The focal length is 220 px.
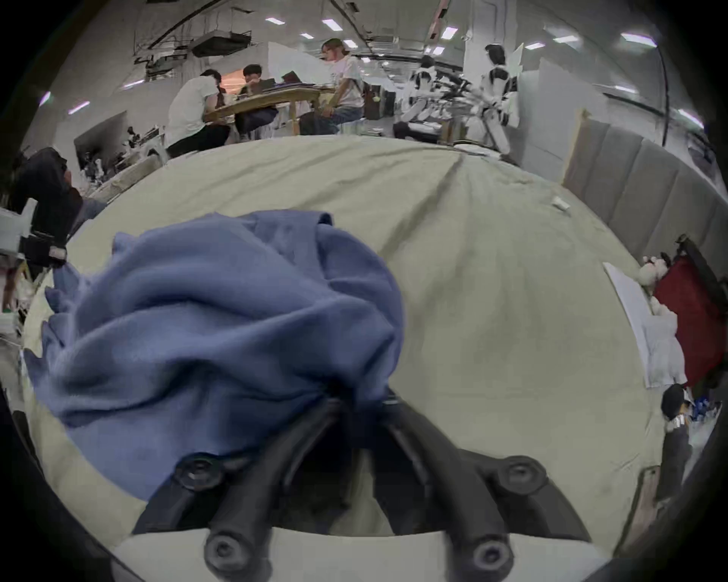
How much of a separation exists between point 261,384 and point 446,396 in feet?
0.308

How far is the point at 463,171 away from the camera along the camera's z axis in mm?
388

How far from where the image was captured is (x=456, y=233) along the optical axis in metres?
0.210

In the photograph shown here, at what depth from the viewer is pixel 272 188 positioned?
0.276 m

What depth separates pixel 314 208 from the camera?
0.230m

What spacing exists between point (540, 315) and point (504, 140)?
2.358 metres

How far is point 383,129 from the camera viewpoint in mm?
3165

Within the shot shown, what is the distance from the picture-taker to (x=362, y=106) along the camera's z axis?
1.526 meters

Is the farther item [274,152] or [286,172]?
[274,152]

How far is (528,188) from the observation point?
393mm

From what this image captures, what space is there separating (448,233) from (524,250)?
99 mm

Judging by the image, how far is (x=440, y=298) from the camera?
15.1 cm

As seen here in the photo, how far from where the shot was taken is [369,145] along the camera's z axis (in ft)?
1.627

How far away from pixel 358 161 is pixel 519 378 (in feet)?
1.360

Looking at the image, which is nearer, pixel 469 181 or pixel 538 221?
pixel 538 221

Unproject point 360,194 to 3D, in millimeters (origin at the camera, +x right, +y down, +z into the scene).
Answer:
(-5, -124, 258)

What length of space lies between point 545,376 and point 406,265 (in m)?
0.138

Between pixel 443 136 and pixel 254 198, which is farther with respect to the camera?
pixel 443 136

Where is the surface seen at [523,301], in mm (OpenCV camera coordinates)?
(136, 9, 152)

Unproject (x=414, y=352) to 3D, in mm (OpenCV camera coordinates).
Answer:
(30, 36, 123)

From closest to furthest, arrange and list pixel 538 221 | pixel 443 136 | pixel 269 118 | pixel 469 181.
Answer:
1. pixel 538 221
2. pixel 469 181
3. pixel 269 118
4. pixel 443 136

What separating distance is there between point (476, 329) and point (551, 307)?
96mm

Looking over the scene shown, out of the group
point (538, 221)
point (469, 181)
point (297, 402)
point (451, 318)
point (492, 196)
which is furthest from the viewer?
point (469, 181)
